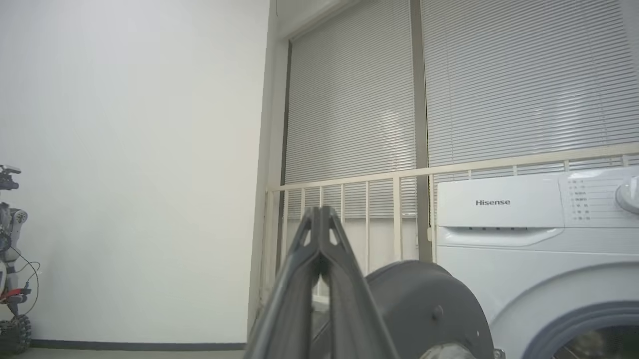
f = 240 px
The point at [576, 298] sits 379 mm from the camera.
